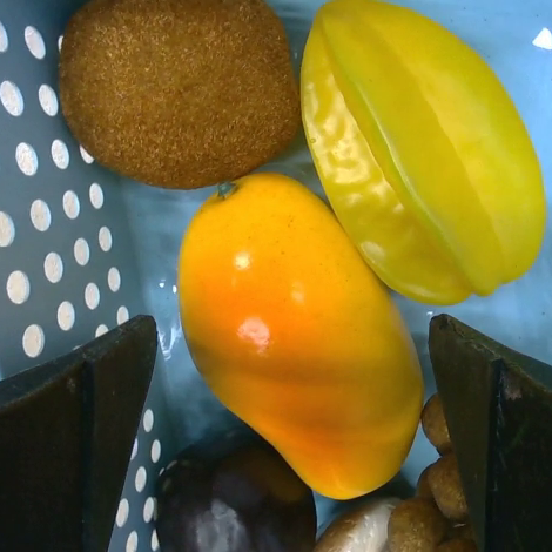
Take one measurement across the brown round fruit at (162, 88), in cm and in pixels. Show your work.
Actual span ≈ 6.5 cm
Edge pixels: (59, 88), (297, 88)
Apparent span = 297 − 59 = 238 px
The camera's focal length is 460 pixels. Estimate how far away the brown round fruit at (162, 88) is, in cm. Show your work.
Depth = focal length × actual span ÷ apparent span = 460 × 6.5 ÷ 238 = 12.6 cm
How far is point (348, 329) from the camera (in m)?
0.131
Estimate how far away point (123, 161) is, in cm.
12.8
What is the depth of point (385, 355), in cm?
13.9
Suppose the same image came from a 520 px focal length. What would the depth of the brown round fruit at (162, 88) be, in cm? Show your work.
Depth = focal length × actual span ÷ apparent span = 520 × 6.5 ÷ 238 = 14.2 cm
